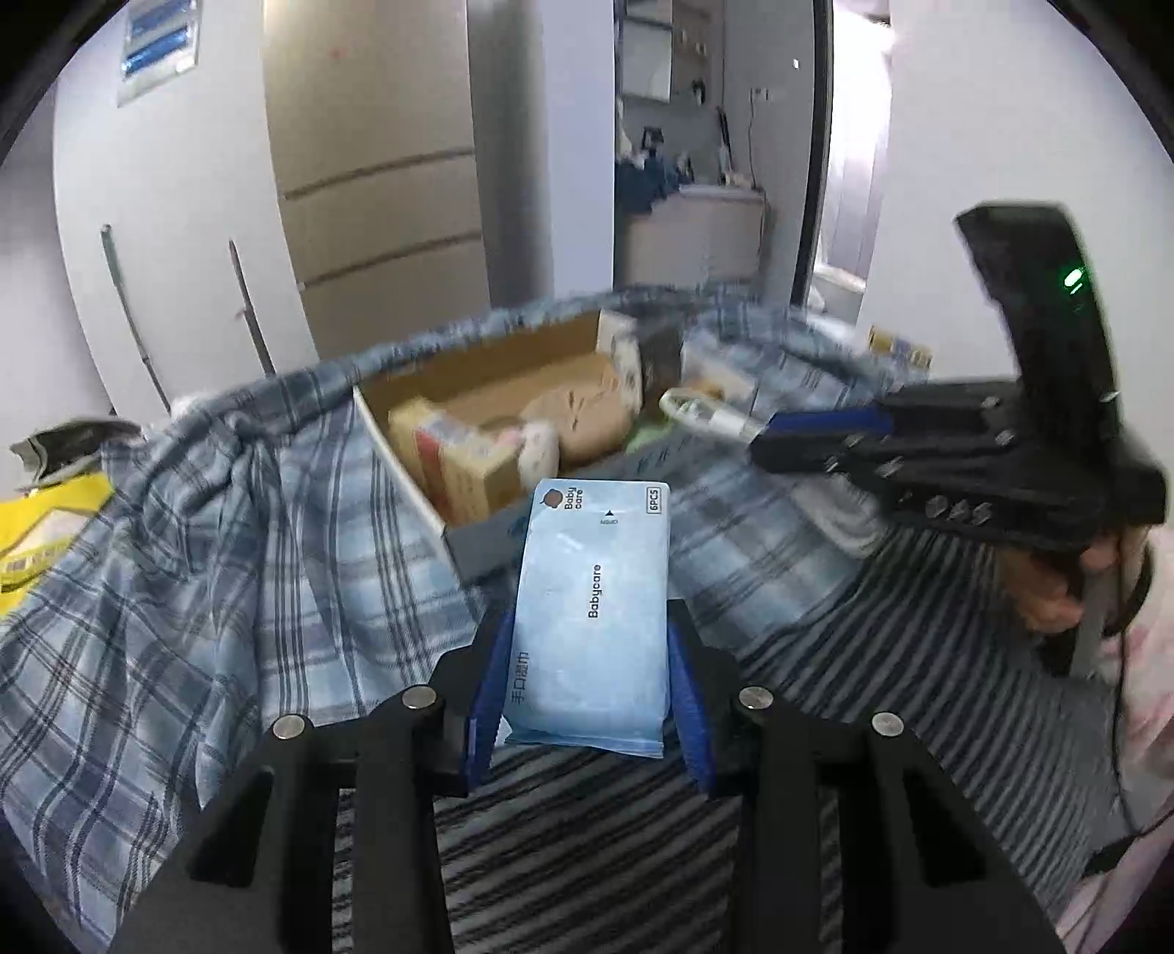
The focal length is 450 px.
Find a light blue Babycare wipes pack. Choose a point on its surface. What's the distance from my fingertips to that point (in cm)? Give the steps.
Where the fingertips would meet: at (585, 613), depth ~ 13.1 cm
Light blue Babycare wipes pack: at (588, 667), depth ~ 10.6 cm
Ahead = object depth - fingertip depth = 10.6 - 13.1 = -2.5 cm
Right of the fingertips ~ 0.1 cm
Down from the fingertips ~ 0.8 cm
Total distance = sqrt(ahead**2 + right**2 + down**2) = sqrt((-2.5)**2 + 0.1**2 + 0.8**2) = 2.6 cm
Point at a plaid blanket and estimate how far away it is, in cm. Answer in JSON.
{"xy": [254, 574], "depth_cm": 21.1}
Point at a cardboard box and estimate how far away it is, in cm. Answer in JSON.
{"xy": [486, 382], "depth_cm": 37.2}
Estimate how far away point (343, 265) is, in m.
0.909
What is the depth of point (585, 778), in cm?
12.5
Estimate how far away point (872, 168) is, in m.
1.849
